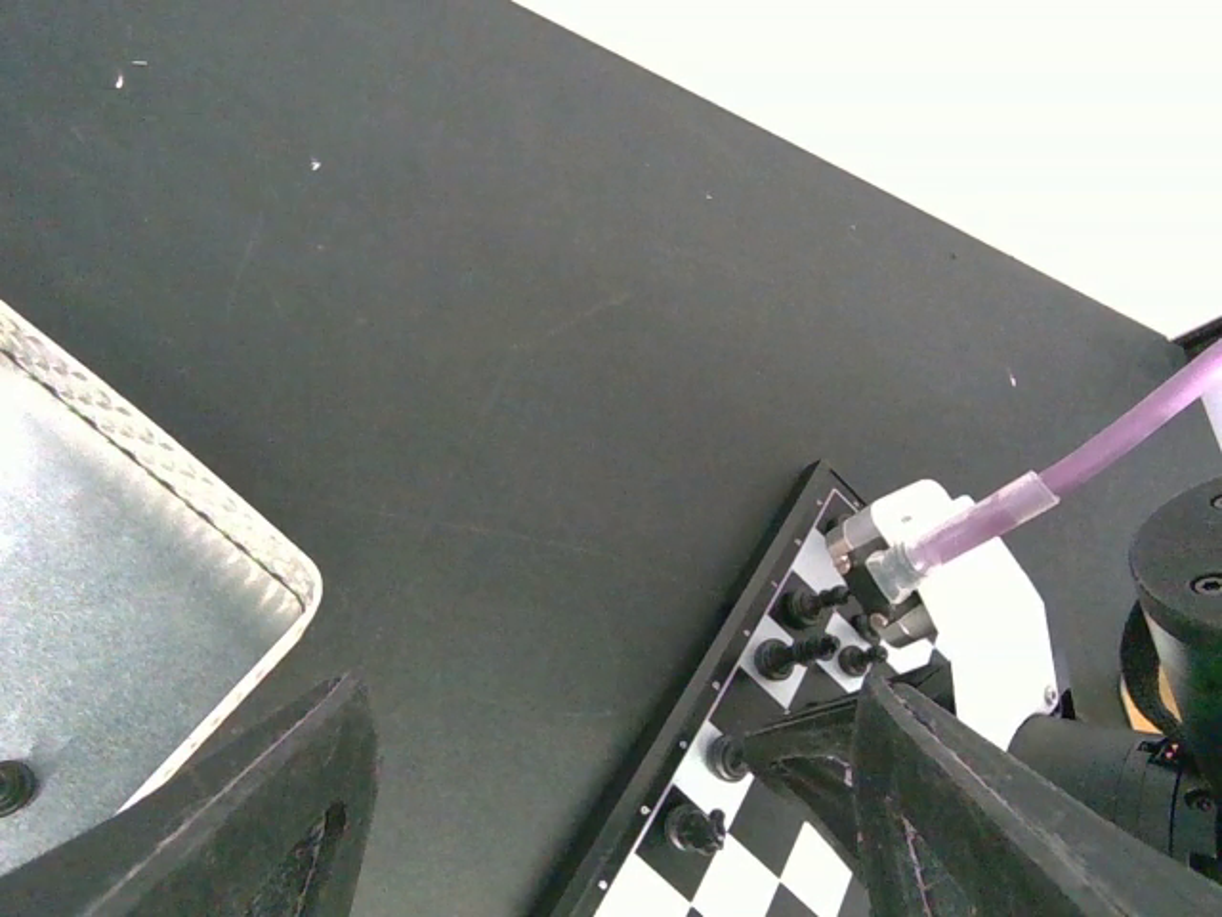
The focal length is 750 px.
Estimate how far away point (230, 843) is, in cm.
6.2
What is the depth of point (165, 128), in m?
0.333
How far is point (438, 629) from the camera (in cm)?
30.2
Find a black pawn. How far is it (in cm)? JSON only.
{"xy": [697, 831], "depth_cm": 29.7}
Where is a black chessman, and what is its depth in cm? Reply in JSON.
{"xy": [778, 658], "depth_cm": 34.2}
